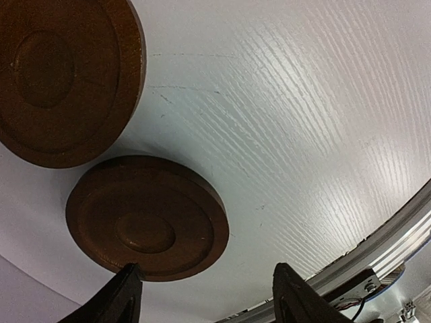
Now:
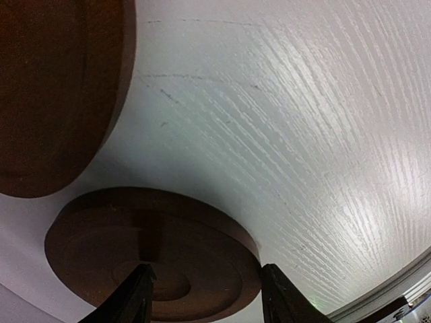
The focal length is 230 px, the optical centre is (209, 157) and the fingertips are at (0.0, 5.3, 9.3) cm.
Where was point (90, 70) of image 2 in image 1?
[121, 83]
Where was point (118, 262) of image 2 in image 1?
[121, 214]
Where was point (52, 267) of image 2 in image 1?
[68, 223]
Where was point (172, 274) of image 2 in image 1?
[161, 226]
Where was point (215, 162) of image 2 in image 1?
[195, 140]
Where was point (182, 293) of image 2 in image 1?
[169, 244]
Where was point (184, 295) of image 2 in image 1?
[170, 246]
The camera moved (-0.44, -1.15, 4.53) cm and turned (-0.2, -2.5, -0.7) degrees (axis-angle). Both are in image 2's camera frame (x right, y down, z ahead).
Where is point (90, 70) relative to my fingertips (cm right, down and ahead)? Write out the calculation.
Match in image 1: (121, 83)
Lens distortion: too large to triangulate
Estimated depth ≈ 5.3 cm
Right of the camera ≈ -3.2 cm
Down from the camera ≈ -2.4 cm
Offset = (right, down, depth) − fingertips = (-3.2, -2.4, 5.3) − (0.0, 5.3, 9.3) = (-3.2, -7.7, -4.0) cm
Between the fingers? no
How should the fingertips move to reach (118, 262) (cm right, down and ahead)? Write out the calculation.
Match in image 1: (121, 214)
Lens distortion: too large to triangulate
Estimated depth ≈ 8.8 cm
Right of the camera ≈ -4.0 cm
Down from the camera ≈ 4.6 cm
Offset = (right, down, depth) − fingertips = (-4.0, 4.6, 8.8) − (0.0, 5.3, 9.3) = (-4.0, -0.7, -0.5) cm
Between the fingers? maybe
